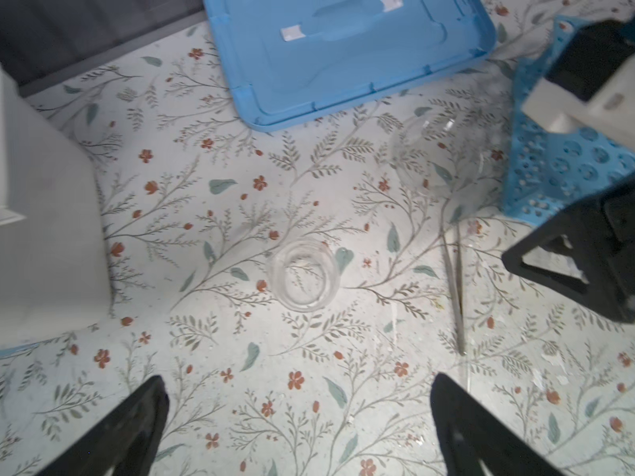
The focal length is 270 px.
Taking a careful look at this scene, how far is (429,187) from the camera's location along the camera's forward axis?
316 millimetres

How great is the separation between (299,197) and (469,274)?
197 millimetres

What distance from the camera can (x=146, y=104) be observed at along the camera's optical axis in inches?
12.66

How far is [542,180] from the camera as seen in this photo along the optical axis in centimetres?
25.9

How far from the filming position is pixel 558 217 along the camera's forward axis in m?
0.17

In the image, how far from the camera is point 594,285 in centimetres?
16.7

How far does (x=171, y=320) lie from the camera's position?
268 millimetres

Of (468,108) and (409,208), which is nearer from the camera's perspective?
(409,208)

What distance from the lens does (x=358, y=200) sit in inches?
12.14

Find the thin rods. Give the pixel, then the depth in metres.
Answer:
(458, 325), 0.282 metres

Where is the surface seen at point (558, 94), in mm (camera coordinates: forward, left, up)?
(168, -140, 79)

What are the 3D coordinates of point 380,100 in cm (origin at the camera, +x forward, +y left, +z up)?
(34.0, -7.7, 16.0)

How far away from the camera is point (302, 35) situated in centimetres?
34.8

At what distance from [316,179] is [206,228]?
5.34 inches

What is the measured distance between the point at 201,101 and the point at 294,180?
0.512ft

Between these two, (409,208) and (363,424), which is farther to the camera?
(409,208)

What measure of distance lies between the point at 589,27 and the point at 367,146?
187 millimetres

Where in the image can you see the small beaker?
[303, 280]

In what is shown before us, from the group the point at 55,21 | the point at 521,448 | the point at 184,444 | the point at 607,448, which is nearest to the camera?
the point at 521,448
